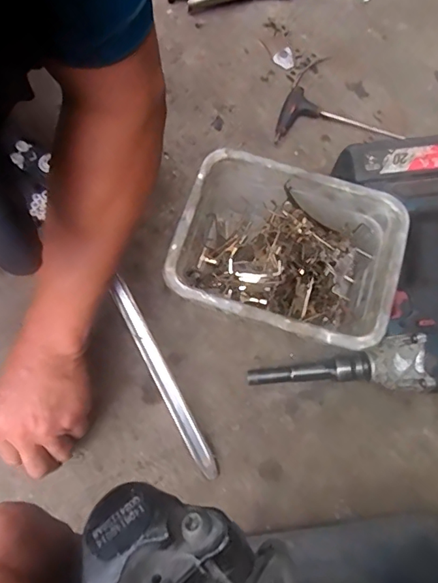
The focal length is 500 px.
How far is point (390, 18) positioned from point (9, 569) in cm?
71.8

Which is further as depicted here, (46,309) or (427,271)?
(427,271)

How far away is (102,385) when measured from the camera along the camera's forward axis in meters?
0.503

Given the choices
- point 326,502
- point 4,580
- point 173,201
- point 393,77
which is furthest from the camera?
point 393,77

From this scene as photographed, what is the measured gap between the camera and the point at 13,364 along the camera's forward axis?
414 mm

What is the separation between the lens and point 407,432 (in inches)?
19.29

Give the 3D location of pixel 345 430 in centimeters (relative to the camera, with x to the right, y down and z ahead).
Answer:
(12.3, 13.5, 48.9)

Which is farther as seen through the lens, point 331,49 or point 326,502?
point 331,49

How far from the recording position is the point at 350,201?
1.493ft

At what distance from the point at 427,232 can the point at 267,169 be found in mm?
175

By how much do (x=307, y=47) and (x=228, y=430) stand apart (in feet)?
1.562

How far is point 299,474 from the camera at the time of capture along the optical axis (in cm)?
47.0

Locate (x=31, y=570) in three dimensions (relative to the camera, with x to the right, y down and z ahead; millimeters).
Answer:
(-78, 116, 214)

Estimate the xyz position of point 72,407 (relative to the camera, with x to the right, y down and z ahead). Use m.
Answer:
(-0.123, 0.097, 0.424)

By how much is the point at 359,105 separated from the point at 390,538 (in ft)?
1.525

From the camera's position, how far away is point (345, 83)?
0.603m

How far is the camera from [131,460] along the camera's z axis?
481mm

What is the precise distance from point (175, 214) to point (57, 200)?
0.211 m

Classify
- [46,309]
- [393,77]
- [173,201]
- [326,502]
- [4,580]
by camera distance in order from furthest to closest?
[393,77] > [173,201] > [326,502] > [46,309] > [4,580]

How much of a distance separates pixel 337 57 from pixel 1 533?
0.614 metres

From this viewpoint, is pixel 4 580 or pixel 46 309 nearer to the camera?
pixel 4 580

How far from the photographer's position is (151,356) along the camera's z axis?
18.90 inches

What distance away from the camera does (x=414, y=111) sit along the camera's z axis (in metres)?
0.585
